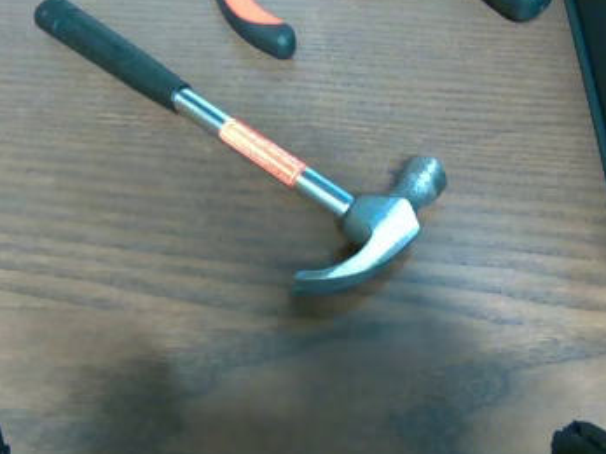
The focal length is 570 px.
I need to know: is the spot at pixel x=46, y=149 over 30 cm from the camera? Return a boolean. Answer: False
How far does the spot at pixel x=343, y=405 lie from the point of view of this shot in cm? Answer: 17.0
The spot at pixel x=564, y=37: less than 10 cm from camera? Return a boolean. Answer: False
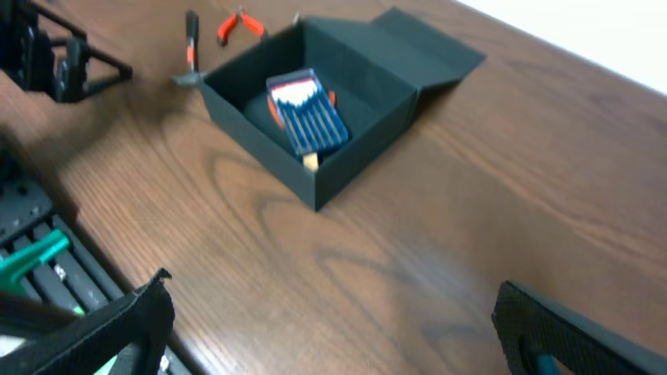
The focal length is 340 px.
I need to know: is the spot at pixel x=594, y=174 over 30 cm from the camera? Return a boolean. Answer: True
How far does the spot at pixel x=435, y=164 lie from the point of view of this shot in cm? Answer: 44.9
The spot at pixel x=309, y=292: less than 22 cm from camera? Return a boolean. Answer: False
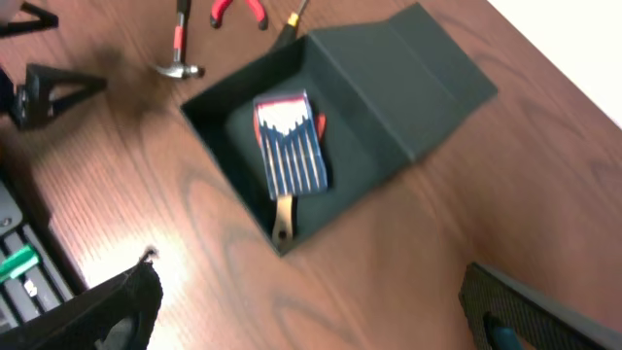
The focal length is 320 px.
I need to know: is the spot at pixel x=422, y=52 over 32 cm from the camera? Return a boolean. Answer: True
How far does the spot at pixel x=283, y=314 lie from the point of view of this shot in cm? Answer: 36.8
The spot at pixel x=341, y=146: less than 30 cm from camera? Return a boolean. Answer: False
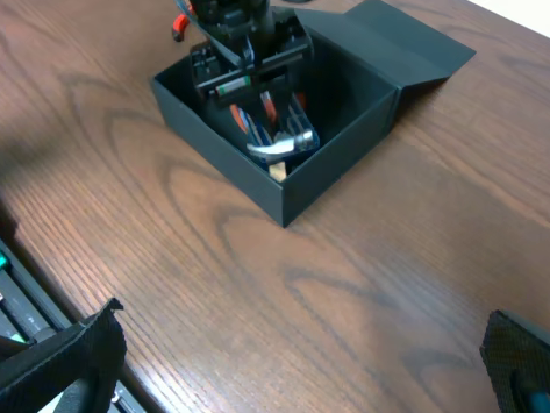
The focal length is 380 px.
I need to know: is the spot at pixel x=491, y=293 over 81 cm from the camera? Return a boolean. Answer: False
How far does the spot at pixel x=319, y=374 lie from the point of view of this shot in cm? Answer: 32.7
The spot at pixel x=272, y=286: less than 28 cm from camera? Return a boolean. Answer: False
